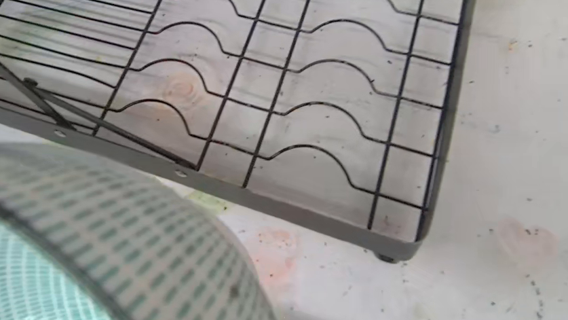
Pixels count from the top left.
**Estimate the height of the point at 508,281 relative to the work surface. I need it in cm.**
approximately 0.0 cm

